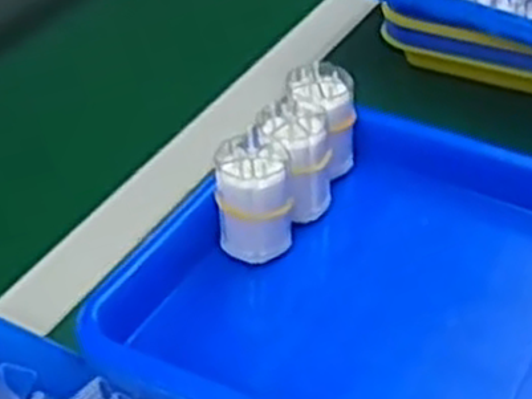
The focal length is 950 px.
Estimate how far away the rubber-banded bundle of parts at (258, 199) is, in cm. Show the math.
Endpoints: (245, 134), (259, 265)
True span ≈ 7.2 cm
Span in pixels = √((259 - 245)² + (265 - 134)²) = 132 px
Depth = focal length × true span / span in pixels = 950 × 7.2 / 132 = 51.8 cm
